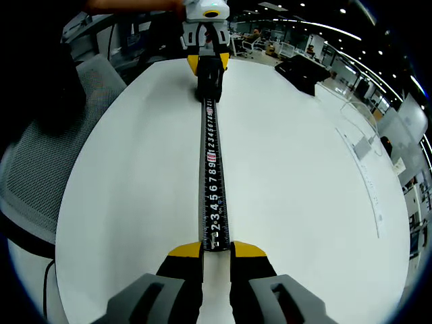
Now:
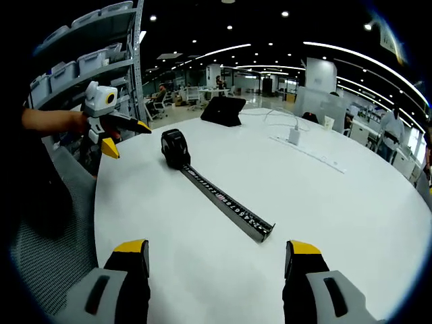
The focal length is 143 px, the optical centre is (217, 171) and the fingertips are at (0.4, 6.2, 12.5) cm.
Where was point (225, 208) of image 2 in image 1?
[202, 174]
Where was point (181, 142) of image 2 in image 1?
[213, 71]
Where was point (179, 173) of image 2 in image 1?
[199, 106]
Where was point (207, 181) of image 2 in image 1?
[217, 129]
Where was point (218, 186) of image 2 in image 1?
[221, 142]
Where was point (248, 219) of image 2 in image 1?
[215, 210]
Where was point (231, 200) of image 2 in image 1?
[220, 169]
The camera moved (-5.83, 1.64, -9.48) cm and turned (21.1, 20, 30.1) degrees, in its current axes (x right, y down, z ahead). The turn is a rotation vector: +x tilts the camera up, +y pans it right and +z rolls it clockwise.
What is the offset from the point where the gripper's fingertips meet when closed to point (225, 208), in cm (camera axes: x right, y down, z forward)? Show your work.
Same point in image 1: (202, 174)
Lens distortion: small
Corrected for the turn = (202, 174) rotated by (-21.1, -20, -30.1) degrees = (165, 255)
Parallax in x = 165 - 225 = -60 px
Pixels from centre = 165 - 217 = -52 px
Depth = (focal length * move right - pixels from centre * move ahead) / parallax = (143 * (-5.83) - (-52) * (-9.48)) / (-60) = (-833.69 - 492.96) / (-60) = -1326.65 / (-60) = 22.1 cm
Right of the camera: about 1.2 cm
Down from the camera: about 6.0 cm
From the fingertips = (right, down, depth) - fingertips = (1.2, 6.0, 22.1) - (0.4, 6.2, 12.5) = (0.8, -0.2, 9.6) cm
Is that point where the fingertips would close? no
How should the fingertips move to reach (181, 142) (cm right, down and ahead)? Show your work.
Same point in image 1: (213, 71)
Lens distortion: too large to triangulate
Depth by eye: about 31.8 cm
Right of the camera: about -8.3 cm
Down from the camera: about -6.8 cm
From the fingertips = (right, down, depth) - fingertips = (-8.3, -6.8, 31.8) - (0.4, 6.2, 12.5) = (-8.7, -13.0, 19.3) cm
Is that point where the fingertips would close? no
